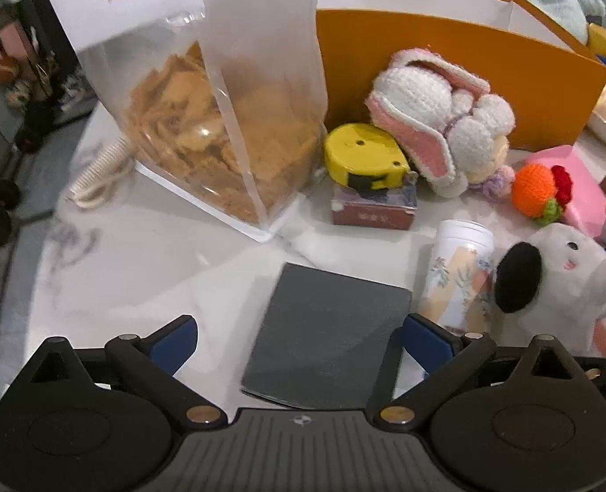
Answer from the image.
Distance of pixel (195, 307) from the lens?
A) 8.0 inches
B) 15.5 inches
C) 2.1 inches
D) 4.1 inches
A)

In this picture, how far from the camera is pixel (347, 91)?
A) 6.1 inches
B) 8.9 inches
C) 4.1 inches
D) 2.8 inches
B)

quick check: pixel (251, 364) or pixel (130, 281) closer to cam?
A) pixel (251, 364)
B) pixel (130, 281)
A)

